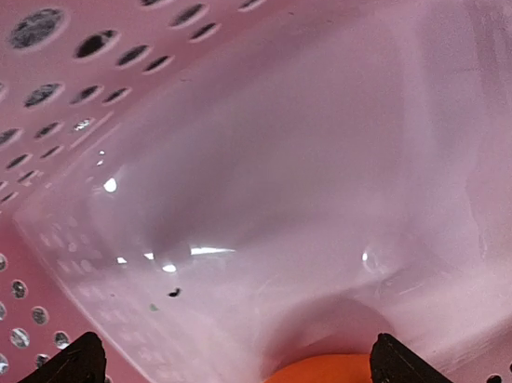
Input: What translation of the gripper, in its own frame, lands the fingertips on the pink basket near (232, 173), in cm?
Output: Looks like 0.2 centimetres to the left, 4.8 centimetres up and 3.7 centimetres forward.
